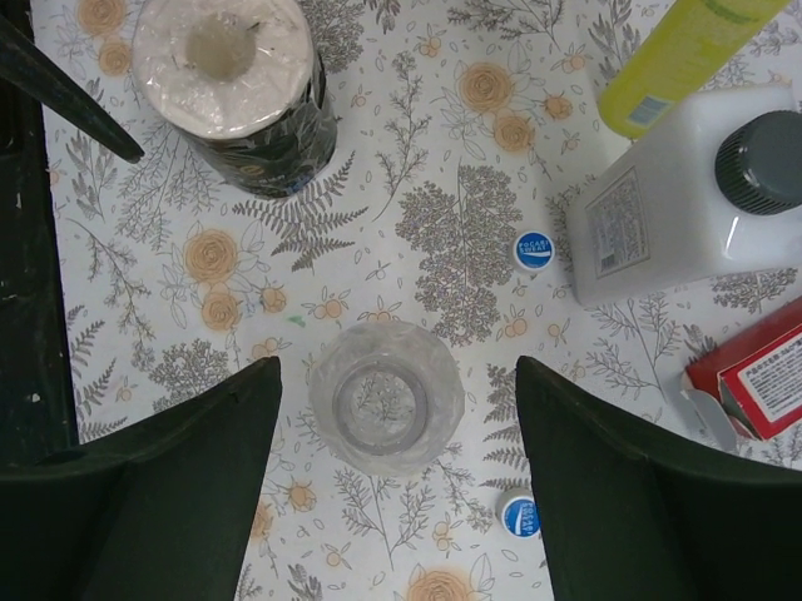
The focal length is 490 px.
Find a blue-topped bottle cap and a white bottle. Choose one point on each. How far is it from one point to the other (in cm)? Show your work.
Blue-topped bottle cap: at (533, 251), depth ≈ 33.6 cm
White bottle: at (699, 200), depth ≈ 19.2 cm
Offset in the image plane ≈ 2.8 cm
Depth offset = 33.6 - 19.2 = 14.4 cm
Total distance = sqrt(offset in the image plane^2 + depth offset^2) = sqrt(2.8^2 + 14.4^2) = 14.7 cm
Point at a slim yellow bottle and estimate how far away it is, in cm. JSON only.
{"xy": [699, 31], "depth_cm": 25.0}
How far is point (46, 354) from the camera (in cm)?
35.8
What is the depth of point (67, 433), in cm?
35.2
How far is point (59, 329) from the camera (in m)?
0.360
